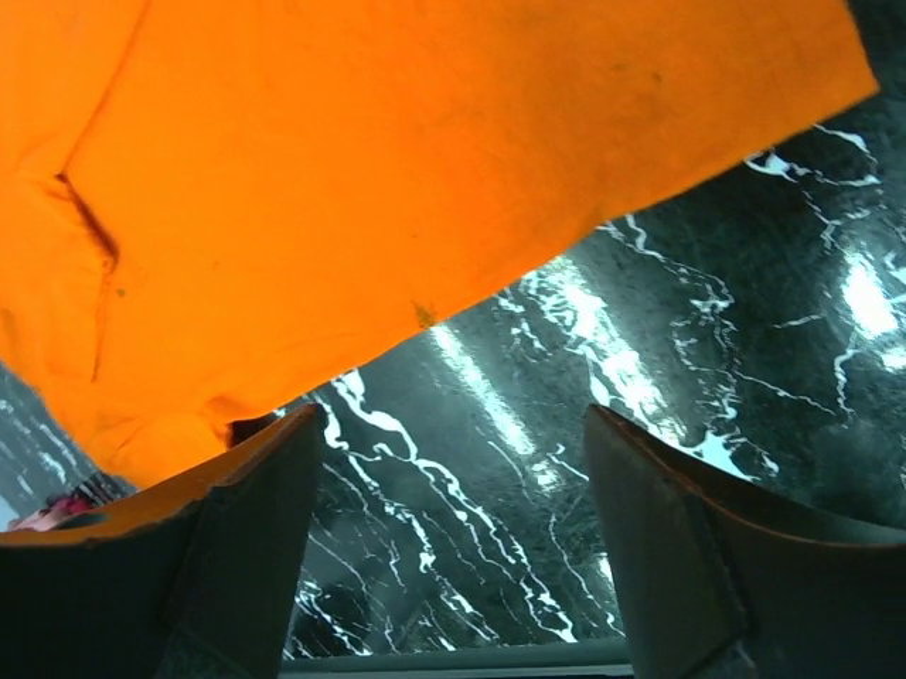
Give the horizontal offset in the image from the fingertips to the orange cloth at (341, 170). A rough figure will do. Left: 5 cm
